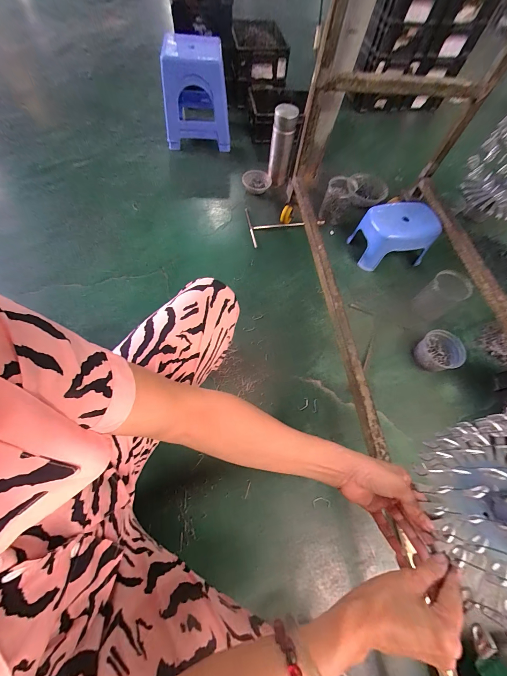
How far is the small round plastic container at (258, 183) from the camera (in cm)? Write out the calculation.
Edges: (241, 181), (271, 181)
Physical span: about 12.1 cm
Span in pixels = 271 - 241 = 30 px
Focal length: about 260 px
Distance = focal length * physical span / span in pixels = 260 * 12.1 / 30 = 104.9 cm
